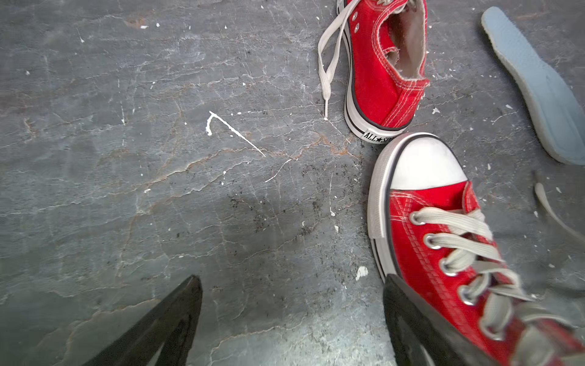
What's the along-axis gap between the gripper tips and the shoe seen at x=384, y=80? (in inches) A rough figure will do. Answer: 5
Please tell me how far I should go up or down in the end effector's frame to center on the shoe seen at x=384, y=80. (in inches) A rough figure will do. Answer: up by 3
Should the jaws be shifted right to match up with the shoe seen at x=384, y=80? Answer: Yes
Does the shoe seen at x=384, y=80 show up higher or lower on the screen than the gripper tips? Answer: Higher
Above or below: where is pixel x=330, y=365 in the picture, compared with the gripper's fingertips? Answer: Below
